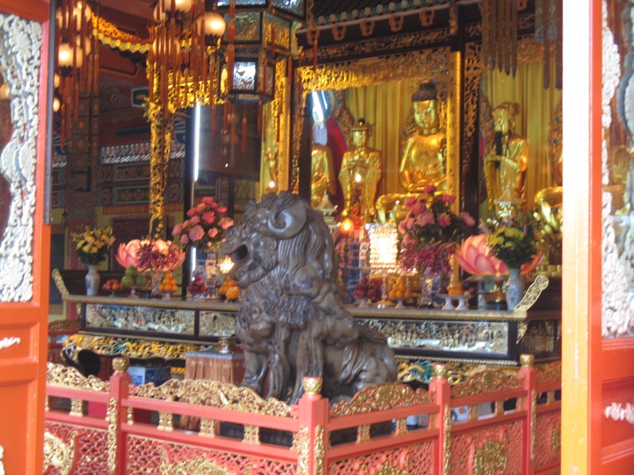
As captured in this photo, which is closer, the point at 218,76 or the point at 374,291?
the point at 374,291

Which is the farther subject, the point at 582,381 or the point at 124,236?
the point at 124,236

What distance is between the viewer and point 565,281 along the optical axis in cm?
168

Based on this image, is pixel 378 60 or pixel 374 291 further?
pixel 378 60

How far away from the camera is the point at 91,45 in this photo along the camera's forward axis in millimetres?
6277

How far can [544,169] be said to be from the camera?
590 cm

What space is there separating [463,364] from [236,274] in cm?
127

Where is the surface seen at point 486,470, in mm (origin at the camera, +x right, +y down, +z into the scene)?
(589, 812, 2996)

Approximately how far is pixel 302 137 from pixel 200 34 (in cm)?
221

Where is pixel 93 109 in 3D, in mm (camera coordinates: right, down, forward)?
(-2389, -1370, 9219)

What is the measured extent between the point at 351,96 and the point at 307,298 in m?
4.22

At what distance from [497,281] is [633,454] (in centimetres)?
232

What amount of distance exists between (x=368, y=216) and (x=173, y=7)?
248cm

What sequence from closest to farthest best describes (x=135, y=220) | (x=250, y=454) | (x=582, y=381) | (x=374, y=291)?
1. (x=582, y=381)
2. (x=250, y=454)
3. (x=374, y=291)
4. (x=135, y=220)

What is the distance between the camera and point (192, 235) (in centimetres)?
525

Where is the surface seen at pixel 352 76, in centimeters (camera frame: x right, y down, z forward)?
(27, -124, 664)

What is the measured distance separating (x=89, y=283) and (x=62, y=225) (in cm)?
443

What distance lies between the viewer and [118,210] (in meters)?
9.26

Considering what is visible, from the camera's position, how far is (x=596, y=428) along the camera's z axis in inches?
65.1

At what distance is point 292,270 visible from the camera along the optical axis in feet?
9.50

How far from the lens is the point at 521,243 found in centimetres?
378

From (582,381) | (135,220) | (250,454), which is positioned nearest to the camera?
(582,381)

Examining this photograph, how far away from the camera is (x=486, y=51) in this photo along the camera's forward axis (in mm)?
5164
